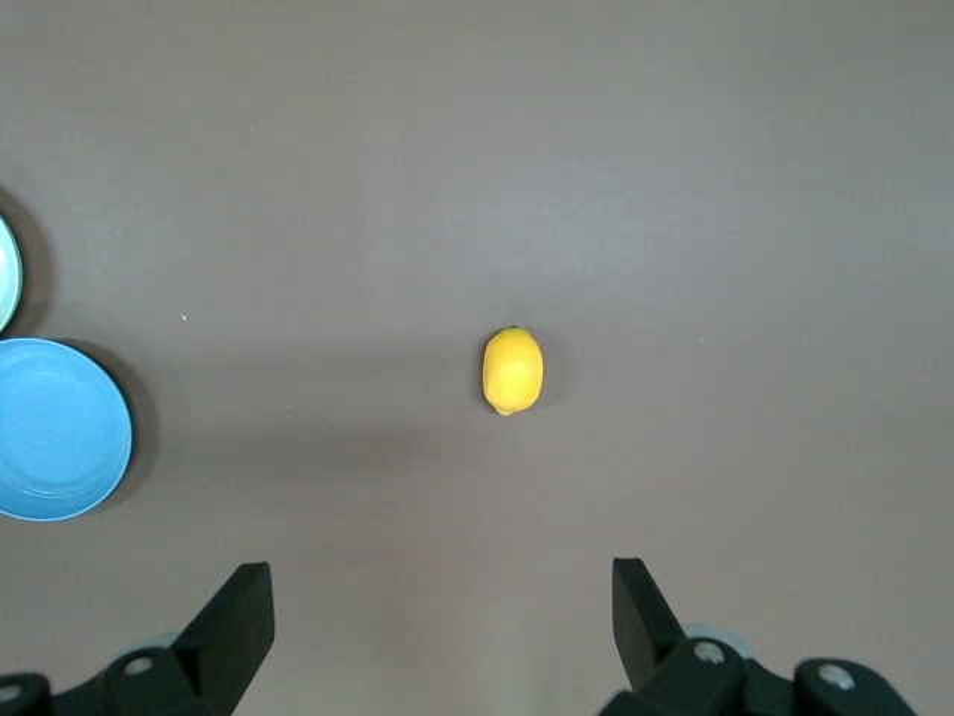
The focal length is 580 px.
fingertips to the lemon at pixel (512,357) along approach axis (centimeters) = 40.6
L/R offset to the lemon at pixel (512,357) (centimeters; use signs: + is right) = 4.5
